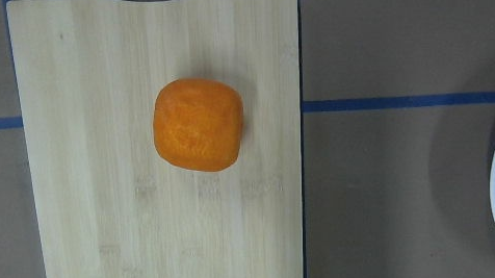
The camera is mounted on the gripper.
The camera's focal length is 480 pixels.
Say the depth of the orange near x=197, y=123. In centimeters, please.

35.6

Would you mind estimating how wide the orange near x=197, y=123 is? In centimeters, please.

6.8

